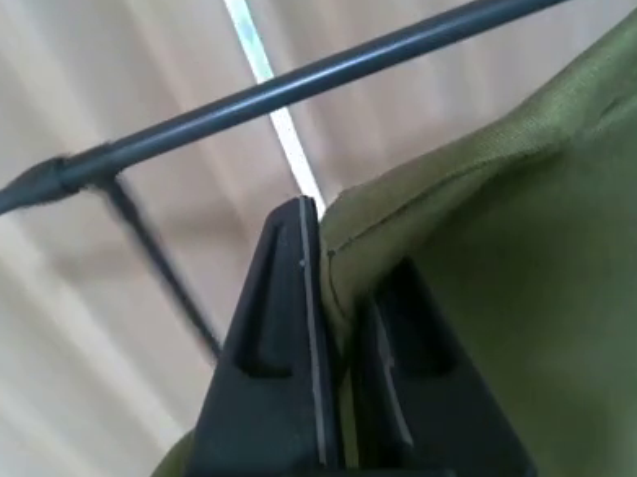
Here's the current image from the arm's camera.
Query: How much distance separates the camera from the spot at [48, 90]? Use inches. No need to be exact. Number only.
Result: 21
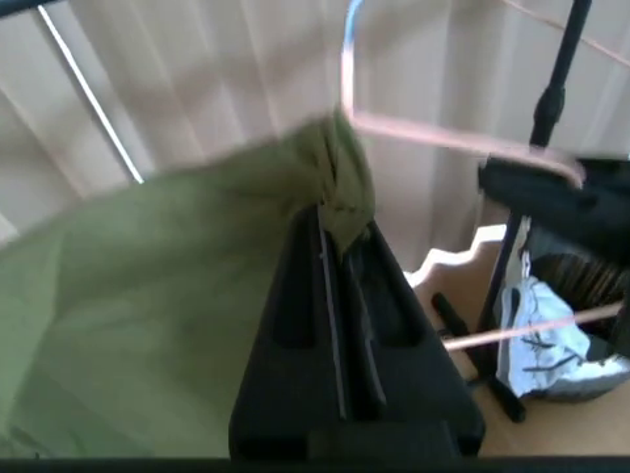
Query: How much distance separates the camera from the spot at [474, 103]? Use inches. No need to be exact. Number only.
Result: 33
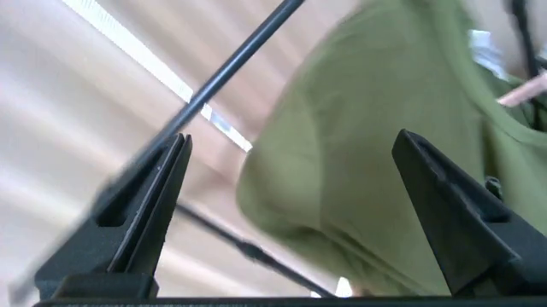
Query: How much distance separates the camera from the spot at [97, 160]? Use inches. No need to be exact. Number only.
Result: 22
